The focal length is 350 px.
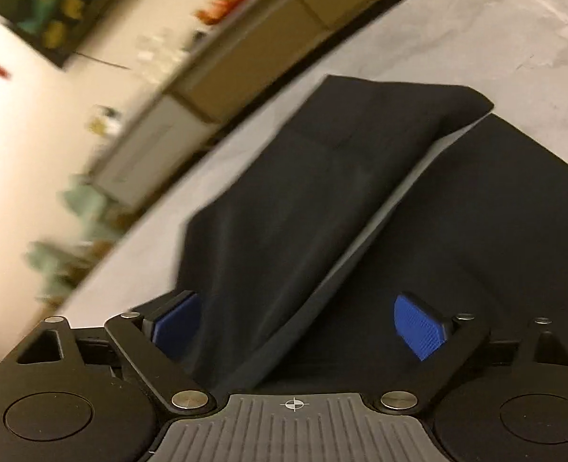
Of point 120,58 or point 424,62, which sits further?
point 120,58

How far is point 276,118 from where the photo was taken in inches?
15.59

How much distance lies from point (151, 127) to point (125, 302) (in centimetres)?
107.5

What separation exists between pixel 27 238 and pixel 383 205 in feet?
8.475

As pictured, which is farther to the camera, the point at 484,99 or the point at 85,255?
the point at 85,255

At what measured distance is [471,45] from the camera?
245mm

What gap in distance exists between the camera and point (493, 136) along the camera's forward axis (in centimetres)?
19.7

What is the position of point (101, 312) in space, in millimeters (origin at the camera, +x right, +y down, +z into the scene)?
(-281, 125, 485)

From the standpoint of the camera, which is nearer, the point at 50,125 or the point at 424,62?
the point at 424,62

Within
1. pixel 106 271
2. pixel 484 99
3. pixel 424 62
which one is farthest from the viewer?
pixel 106 271

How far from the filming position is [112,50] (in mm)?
1345

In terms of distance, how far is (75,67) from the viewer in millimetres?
1355

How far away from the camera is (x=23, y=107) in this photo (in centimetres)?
141.4

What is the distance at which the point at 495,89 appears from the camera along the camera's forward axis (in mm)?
211

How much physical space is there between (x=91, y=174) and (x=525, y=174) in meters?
1.642

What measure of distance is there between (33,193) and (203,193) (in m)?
1.995

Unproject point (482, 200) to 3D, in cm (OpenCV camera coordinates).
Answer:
(11.6, -1.8, 18.5)

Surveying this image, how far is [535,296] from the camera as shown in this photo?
0.464ft

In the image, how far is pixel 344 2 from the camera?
104.5 cm

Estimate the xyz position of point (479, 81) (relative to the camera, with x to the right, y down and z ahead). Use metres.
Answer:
(0.148, -0.114, 0.224)

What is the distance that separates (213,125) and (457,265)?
1.311m

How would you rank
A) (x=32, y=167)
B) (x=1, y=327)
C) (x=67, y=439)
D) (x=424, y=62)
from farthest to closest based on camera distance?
(x=1, y=327) > (x=32, y=167) > (x=424, y=62) > (x=67, y=439)

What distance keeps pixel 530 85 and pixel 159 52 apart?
136.0 centimetres
